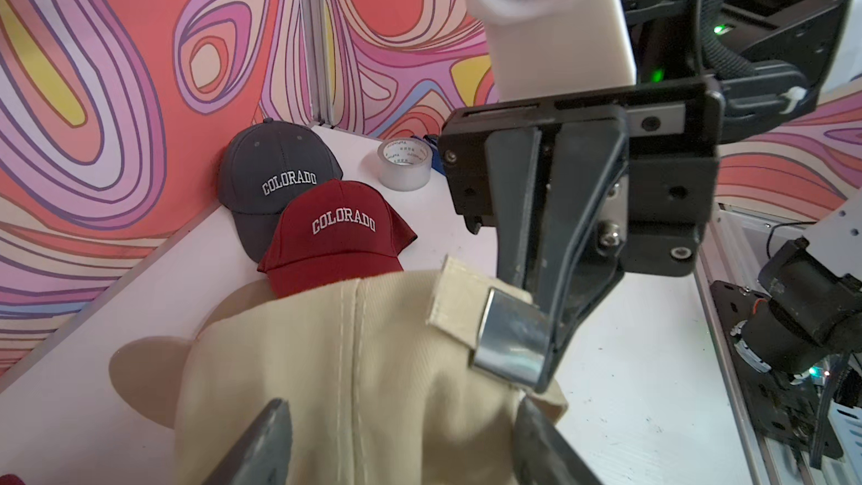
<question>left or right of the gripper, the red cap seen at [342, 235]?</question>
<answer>left</answer>
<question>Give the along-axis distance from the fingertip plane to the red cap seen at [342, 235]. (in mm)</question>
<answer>317 millimetres</answer>
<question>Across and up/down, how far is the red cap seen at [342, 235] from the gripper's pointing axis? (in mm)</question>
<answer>left 65 millimetres; down 135 millimetres</answer>
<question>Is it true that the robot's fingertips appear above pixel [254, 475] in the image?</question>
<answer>yes</answer>
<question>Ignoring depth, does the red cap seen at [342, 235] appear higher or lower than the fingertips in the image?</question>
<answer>higher</answer>
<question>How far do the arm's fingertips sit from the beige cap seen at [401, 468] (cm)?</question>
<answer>1.1 centimetres</answer>
